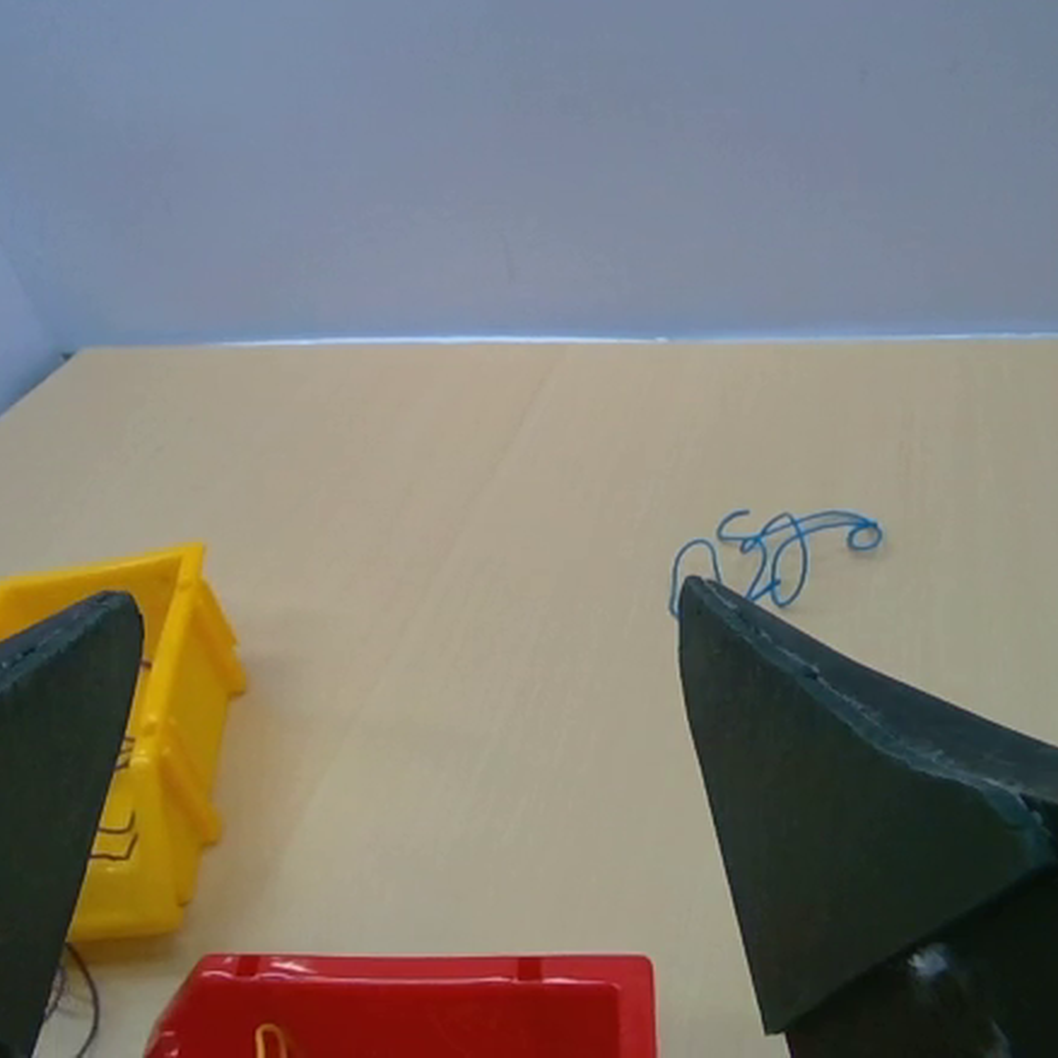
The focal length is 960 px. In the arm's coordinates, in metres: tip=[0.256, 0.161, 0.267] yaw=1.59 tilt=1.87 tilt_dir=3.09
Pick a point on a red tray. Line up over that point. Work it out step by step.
Red tray: at (244, 1003)
Going straight down, the gripper lands: below the image
Offset right in the image ≈ -0.107 m
Offset up in the image ≈ 0.051 m
Image right, in the arm's axes = (cos(yaw), sin(yaw)) = (cos(1.59), sin(1.59)) = (-0.019, 1.000)
Image up, in the arm's axes = (-sin(yaw), cos(yaw)) = (-1.000, -0.019)
Move = offset right × image right + offset up × image up = -0.107 × (-0.019, 1.000) + 0.051 × (-1.000, -0.019) = (-0.049, -0.108) m
New position = tip + move = (0.256, 0.161) + (-0.049, -0.108) = (0.207, 0.053) m
Distance to move = √((-0.049)² + (-0.108)²) = 0.119 m
Lined up before the move (within 0.02 m)? 0.119 ≥ 0.02, so no
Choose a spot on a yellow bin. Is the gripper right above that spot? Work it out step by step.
Yellow bin: at (157, 818)
Going straight down, the gripper lands: below the image
Offset right in the image ≈ -0.158 m
Offset up in the image ≈ 0.133 m
Image right, in the arm's axes = (cos(yaw), sin(yaw)) = (cos(1.59), sin(1.59)) = (-0.019, 1.000)
Image up, in the arm's axes = (-sin(yaw), cos(yaw)) = (-1.000, -0.019)
Move = offset right × image right + offset up × image up = -0.158 × (-0.019, 1.000) + 0.133 × (-1.000, -0.019) = (-0.130, -0.161) m
New position = tip + move = (0.256, 0.161) + (-0.130, -0.161) = (0.126, 0.000) m
Distance to move = √((-0.130)² + (-0.161)²) = 0.207 m
Lined up (within 0.02 m)? 0.207 ≥ 0.02, so no
